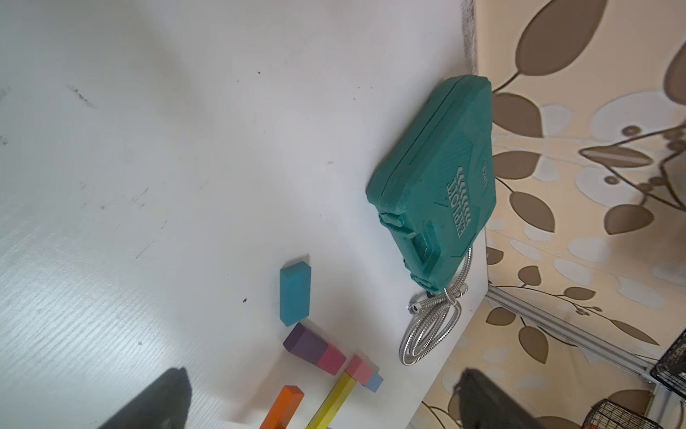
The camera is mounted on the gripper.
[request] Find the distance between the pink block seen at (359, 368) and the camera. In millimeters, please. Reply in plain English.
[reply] The pink block seen at (359, 368) is at a depth of 423 millimeters.
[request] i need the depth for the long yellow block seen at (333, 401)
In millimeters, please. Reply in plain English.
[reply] In this image, the depth of the long yellow block seen at (333, 401) is roughly 403 millimeters.
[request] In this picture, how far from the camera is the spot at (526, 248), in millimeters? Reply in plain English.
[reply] The range from the camera to the spot at (526, 248) is 687 millimeters.
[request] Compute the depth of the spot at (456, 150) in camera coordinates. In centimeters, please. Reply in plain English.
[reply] From where the picture was taken, the spot at (456, 150) is about 33.2 centimeters away.
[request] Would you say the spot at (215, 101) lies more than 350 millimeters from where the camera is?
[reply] no
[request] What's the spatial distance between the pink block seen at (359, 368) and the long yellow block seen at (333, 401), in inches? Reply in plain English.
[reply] Taking depth into account, the pink block seen at (359, 368) and the long yellow block seen at (333, 401) are 2.3 inches apart.
